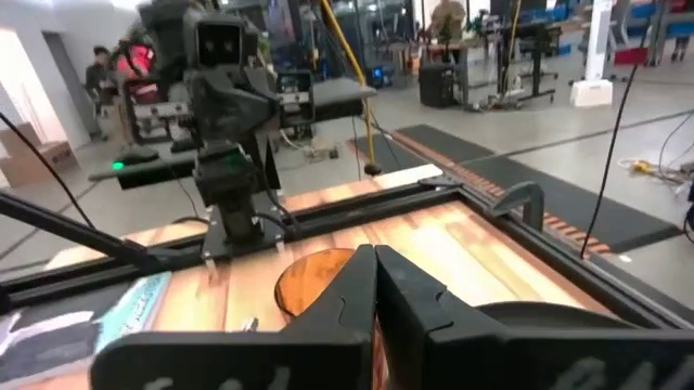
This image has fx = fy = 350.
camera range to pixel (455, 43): 433 centimetres.
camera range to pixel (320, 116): 96 centimetres.
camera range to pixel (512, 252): 46 centimetres.
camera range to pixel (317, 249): 53 centimetres.
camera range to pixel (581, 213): 200 centimetres.
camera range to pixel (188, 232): 64 centimetres.
